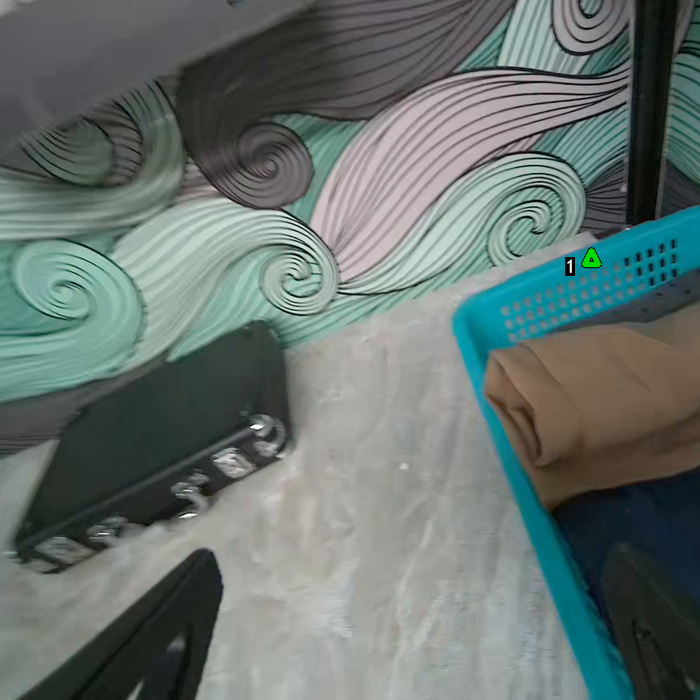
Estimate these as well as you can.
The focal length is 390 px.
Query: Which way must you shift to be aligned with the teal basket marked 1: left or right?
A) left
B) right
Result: B
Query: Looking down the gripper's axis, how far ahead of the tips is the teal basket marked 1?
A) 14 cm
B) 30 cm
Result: B
